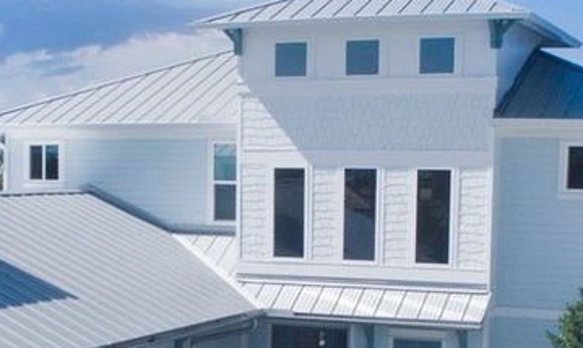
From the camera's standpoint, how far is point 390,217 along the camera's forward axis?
16.8 meters

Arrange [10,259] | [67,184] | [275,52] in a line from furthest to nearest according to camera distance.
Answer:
[67,184]
[275,52]
[10,259]

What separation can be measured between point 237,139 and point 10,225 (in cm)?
405

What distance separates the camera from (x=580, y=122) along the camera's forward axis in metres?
16.2

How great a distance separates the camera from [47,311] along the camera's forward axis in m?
13.1

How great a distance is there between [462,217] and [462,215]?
1.2 inches

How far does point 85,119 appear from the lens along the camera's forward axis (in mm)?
20236

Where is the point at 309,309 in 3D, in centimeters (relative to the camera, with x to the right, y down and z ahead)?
(27, 213, 1656)

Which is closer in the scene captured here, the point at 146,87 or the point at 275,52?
the point at 275,52

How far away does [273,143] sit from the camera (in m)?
17.3

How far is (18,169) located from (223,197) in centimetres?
462

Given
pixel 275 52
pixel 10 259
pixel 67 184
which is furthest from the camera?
pixel 67 184

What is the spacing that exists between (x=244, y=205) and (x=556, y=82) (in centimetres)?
550

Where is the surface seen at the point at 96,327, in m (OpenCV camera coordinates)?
(-2.48, 1.96, 13.25)

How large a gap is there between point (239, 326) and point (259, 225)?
1.69 metres

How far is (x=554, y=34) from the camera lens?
18959mm

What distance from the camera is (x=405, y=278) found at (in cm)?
1673

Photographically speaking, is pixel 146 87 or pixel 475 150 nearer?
pixel 475 150

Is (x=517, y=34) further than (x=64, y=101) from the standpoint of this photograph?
No

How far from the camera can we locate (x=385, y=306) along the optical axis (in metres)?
16.3

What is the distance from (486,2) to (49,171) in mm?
9353

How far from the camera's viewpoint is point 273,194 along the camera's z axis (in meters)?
17.4

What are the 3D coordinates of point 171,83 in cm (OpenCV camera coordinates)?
(-243, -182, 2112)
